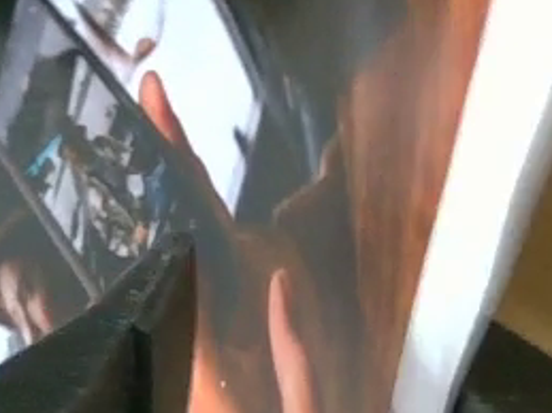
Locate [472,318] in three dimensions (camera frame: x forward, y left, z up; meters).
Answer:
(0.101, -0.021, -0.012)

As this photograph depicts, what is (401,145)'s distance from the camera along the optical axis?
0.171 m

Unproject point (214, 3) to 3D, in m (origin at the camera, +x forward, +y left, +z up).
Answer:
(0.210, 0.014, 0.047)

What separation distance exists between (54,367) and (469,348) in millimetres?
42

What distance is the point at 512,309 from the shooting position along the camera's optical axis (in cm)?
16.8

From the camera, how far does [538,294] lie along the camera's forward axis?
0.163 metres

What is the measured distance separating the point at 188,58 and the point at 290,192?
4.7 cm

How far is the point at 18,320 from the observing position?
0.332 metres

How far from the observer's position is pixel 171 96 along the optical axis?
23.1 centimetres

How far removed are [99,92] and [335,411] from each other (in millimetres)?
115

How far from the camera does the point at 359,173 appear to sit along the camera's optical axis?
7.15 inches

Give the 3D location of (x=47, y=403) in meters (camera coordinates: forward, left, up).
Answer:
(0.081, 0.019, -0.017)

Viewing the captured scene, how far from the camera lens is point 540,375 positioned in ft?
0.286

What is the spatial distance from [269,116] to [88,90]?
84 mm

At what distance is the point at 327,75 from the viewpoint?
18.3 cm

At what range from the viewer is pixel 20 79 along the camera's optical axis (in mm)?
297

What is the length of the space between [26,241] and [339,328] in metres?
0.154
